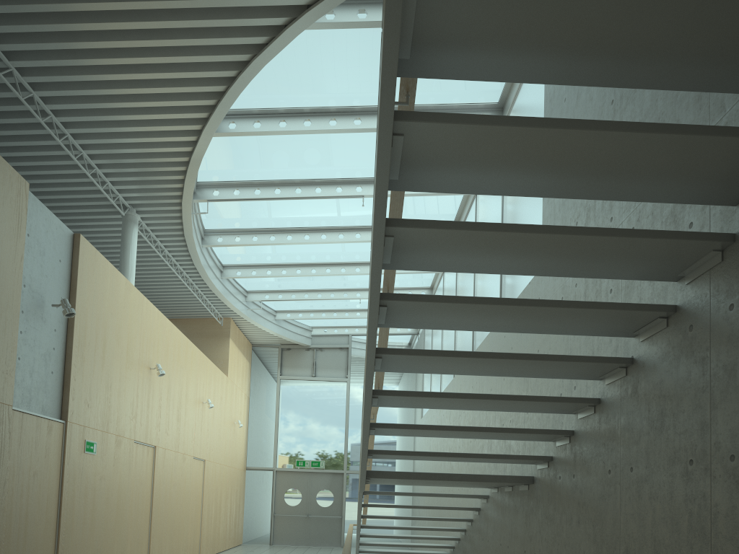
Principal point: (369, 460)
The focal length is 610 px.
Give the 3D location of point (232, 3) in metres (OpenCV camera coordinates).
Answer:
(-1.12, -3.73, 5.01)

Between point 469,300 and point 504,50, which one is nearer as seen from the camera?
point 504,50

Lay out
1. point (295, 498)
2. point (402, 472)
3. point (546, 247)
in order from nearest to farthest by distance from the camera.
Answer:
1. point (546, 247)
2. point (402, 472)
3. point (295, 498)

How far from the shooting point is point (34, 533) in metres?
6.01

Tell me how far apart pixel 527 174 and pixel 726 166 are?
74 centimetres

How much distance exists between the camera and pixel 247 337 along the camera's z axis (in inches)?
653

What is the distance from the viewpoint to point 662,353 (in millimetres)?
3248

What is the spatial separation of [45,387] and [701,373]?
5.88 m

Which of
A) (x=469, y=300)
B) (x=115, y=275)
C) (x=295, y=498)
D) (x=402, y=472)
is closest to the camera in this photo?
(x=469, y=300)

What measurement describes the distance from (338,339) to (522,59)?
15730 mm

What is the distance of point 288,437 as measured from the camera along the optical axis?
1734cm

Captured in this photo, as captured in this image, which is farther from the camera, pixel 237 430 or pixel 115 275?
pixel 237 430

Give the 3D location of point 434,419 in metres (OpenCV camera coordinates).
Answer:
(1.37, -0.86, 12.83)

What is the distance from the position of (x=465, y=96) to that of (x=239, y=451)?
10.9 metres

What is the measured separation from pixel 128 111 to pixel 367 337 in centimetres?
502

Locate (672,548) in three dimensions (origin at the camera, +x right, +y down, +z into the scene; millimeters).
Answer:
(1517, 441, 3066)

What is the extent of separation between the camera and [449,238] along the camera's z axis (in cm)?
270

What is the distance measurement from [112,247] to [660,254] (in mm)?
9503

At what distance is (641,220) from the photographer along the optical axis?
3542 millimetres

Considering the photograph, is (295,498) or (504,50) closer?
(504,50)

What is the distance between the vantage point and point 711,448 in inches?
109

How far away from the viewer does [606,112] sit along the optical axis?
4.13m

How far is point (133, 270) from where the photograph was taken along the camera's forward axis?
8.54m
